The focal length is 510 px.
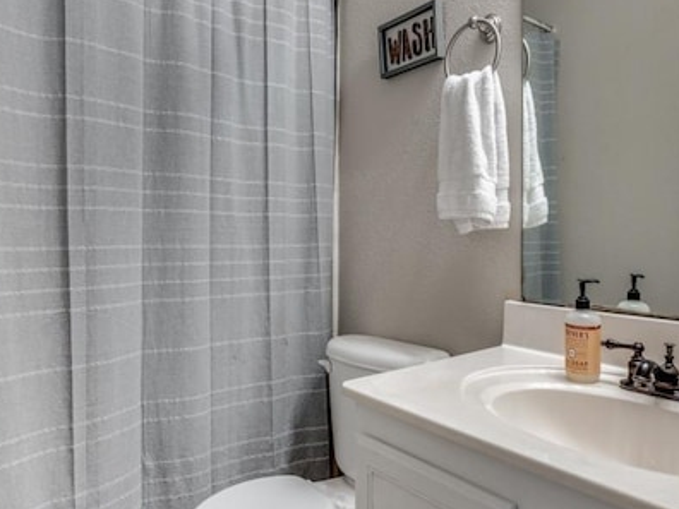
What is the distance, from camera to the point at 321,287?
1.71m

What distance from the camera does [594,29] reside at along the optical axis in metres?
1.08

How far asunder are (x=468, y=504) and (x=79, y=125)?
1181 millimetres

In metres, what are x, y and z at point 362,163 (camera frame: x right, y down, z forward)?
(0.08, -0.29, 1.65)

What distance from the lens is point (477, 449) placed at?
72 centimetres

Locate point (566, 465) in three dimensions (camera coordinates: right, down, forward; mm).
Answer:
(277, 256, 614)

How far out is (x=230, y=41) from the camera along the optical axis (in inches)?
59.4

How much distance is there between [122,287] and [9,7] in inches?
27.0

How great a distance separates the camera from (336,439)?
1506 mm

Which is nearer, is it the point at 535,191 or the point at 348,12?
the point at 535,191

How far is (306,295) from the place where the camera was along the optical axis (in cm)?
168

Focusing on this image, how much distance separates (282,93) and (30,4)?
670 mm

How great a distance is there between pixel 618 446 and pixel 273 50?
1379 mm

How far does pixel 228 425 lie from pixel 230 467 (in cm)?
13

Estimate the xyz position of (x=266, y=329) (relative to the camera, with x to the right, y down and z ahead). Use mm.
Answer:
(-224, 235, 1608)

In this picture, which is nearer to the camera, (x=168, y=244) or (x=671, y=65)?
(x=671, y=65)

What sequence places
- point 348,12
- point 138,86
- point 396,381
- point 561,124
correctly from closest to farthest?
point 396,381 < point 561,124 < point 138,86 < point 348,12

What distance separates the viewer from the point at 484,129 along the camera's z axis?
1158 mm

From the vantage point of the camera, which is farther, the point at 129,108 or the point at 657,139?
the point at 129,108

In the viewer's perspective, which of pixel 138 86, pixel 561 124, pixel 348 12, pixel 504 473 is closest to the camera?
pixel 504 473

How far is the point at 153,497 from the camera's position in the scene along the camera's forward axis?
143 centimetres

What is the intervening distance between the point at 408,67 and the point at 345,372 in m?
0.89

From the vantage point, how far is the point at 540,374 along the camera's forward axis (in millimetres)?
1004
